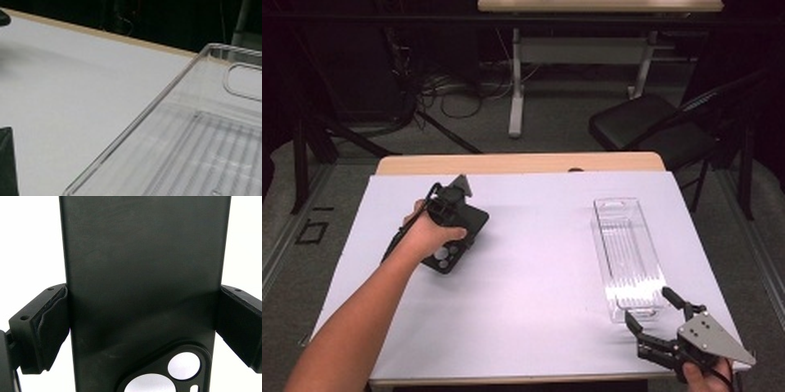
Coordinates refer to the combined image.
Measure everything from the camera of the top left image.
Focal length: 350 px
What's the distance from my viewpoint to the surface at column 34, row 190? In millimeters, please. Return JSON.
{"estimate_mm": 238}
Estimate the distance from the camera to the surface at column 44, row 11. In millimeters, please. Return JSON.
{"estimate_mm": 1729}
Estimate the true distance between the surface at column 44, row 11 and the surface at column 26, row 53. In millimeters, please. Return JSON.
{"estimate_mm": 1333}
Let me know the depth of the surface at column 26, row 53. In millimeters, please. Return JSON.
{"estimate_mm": 477}
